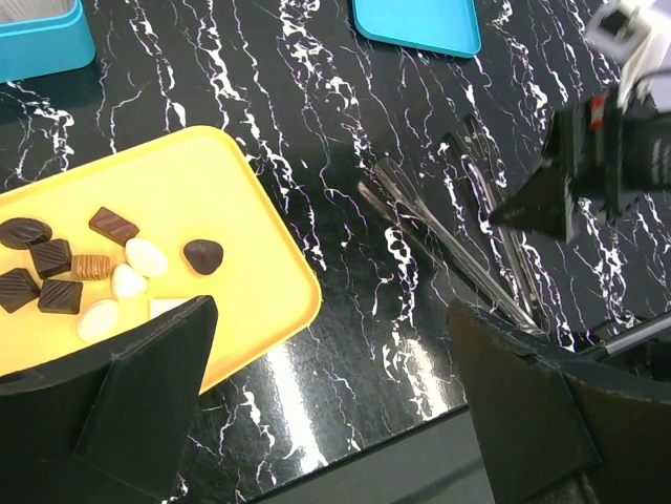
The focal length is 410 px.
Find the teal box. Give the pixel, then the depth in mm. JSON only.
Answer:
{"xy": [37, 47], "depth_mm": 348}

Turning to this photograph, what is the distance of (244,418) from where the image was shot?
14.07 inches

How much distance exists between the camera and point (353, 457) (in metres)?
0.38

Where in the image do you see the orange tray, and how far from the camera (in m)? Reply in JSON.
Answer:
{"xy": [210, 189], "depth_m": 0.393}

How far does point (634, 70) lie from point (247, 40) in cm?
36.8

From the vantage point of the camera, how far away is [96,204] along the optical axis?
35.7 centimetres

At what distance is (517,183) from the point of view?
53.3 cm

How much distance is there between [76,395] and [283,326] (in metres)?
0.32

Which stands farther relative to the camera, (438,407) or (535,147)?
(535,147)

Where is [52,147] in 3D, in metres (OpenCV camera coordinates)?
(-0.253, -0.096, 0.359)

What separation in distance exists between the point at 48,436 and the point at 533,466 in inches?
3.66

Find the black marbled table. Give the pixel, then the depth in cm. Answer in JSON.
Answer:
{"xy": [316, 96], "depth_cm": 46.3}

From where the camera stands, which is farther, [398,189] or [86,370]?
[398,189]

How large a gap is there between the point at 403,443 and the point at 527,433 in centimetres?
33.9

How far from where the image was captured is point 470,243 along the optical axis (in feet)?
1.59

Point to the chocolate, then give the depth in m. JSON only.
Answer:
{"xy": [89, 267], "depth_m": 0.320}

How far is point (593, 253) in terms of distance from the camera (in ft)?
1.80

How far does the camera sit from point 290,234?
413 millimetres

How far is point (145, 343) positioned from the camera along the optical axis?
97 mm

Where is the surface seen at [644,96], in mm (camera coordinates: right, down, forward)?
(224, -116, 295)
